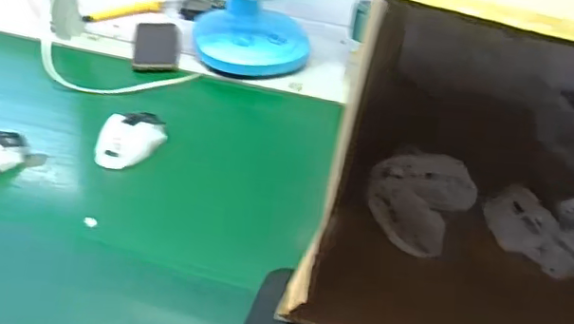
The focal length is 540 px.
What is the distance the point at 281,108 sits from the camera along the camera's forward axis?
862 mm

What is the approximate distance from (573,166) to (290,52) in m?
0.461

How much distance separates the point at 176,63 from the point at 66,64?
177mm

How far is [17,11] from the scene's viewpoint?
112.0 cm

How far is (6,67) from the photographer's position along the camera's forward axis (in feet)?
2.909

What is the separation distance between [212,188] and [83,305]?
13.26 inches

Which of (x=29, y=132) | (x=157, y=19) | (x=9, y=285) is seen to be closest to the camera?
(x=9, y=285)

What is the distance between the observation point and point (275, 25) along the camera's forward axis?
93.3 centimetres

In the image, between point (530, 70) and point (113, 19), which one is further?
point (113, 19)

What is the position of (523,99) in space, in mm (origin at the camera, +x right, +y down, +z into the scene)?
(370, -98, 833)

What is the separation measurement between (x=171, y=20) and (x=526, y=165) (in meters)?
0.692

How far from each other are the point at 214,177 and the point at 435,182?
363 mm

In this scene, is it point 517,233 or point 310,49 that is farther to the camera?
point 310,49

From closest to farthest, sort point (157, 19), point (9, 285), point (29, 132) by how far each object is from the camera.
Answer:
point (9, 285)
point (29, 132)
point (157, 19)

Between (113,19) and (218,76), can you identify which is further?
(113,19)

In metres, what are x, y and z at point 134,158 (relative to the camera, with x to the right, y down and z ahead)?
(-0.202, -0.005, 0.722)

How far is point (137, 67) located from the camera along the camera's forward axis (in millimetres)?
909

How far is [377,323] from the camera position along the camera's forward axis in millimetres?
679

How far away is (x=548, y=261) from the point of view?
63.3 centimetres

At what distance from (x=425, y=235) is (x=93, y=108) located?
55.8cm

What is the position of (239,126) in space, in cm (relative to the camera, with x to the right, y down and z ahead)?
(-7.7, -5.7, 87.5)

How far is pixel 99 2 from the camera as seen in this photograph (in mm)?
1209

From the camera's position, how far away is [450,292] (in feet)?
2.007
